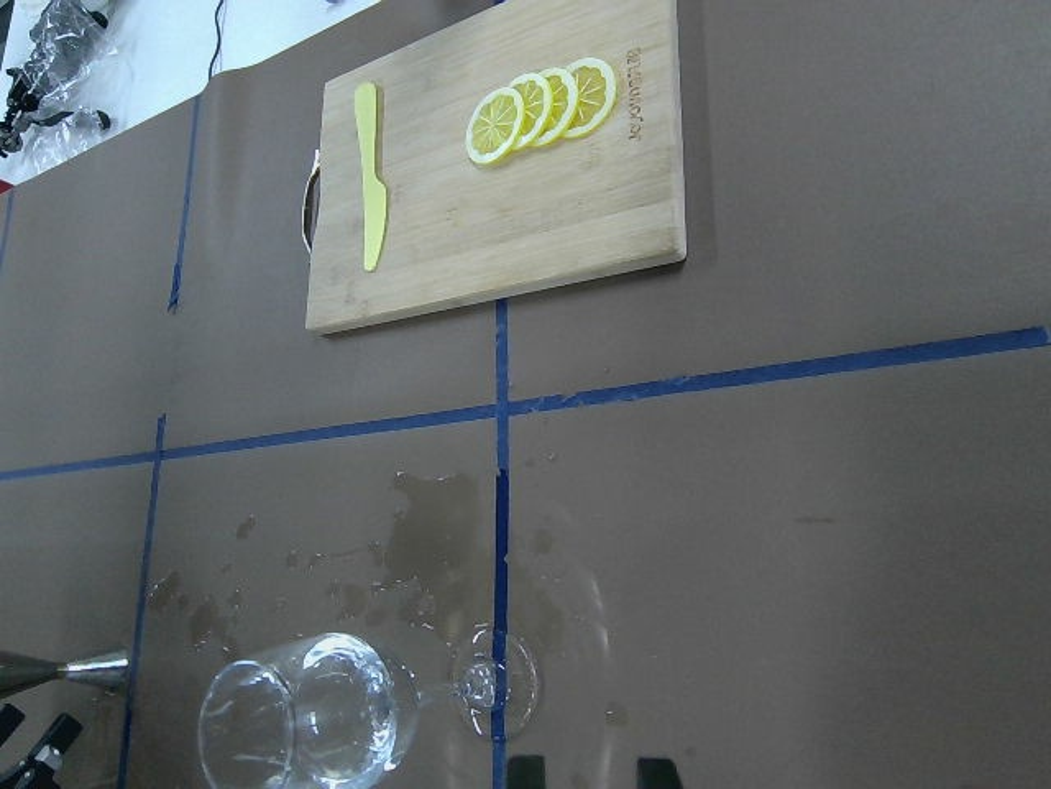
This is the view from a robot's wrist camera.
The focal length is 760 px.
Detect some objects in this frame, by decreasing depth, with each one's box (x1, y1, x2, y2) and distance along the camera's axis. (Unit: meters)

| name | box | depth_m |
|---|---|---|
| clear plastic bag | [0, 0, 117, 173] | 1.175 |
| yellow plastic knife | [355, 82, 388, 271] | 0.648 |
| metal funnel | [0, 651, 128, 699] | 0.622 |
| lemon slice | [465, 87, 526, 166] | 0.564 |
| lemon slice | [509, 72, 553, 150] | 0.544 |
| lemon slice | [532, 67, 580, 146] | 0.533 |
| lemon slice | [563, 58, 617, 138] | 0.527 |
| wooden cutting board | [307, 0, 685, 334] | 0.507 |

